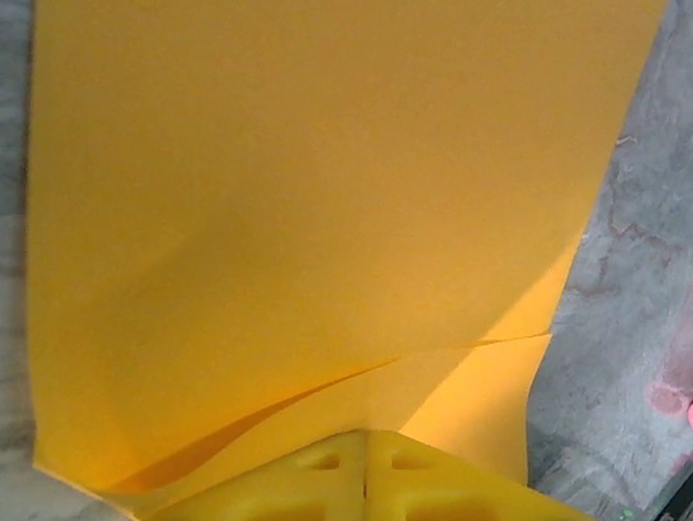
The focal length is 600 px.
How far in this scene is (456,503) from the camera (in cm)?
7.1

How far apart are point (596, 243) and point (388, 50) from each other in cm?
8.7

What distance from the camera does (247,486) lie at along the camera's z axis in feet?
0.24

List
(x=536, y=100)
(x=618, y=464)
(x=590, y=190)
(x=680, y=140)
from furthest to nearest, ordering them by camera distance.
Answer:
(x=618, y=464), (x=680, y=140), (x=590, y=190), (x=536, y=100)

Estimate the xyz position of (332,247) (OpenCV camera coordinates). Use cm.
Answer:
(-0.2, -0.2, 7.3)

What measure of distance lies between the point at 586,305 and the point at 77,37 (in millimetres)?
130

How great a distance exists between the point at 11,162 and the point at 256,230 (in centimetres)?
2.5

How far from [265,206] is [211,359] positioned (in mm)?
18

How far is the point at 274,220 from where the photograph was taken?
0.215 ft

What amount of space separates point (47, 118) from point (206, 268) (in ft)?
0.07

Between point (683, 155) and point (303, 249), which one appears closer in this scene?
point (303, 249)

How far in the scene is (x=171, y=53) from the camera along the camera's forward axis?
0.166 feet

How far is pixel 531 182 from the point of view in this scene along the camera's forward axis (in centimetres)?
10.2

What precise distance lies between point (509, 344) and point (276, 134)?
7.5 centimetres

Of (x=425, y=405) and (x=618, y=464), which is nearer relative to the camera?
(x=425, y=405)

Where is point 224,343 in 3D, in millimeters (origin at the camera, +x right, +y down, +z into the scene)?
(-14, 9, 66)

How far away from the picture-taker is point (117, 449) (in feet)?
0.20

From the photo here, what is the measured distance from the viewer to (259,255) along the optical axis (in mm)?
66

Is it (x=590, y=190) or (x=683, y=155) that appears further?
(x=683, y=155)

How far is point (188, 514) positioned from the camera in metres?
0.07

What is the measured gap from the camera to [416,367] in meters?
0.10

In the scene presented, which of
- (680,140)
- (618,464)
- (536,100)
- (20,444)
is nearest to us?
(20,444)

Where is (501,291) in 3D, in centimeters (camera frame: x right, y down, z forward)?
(2.8, 0.6, 10.8)
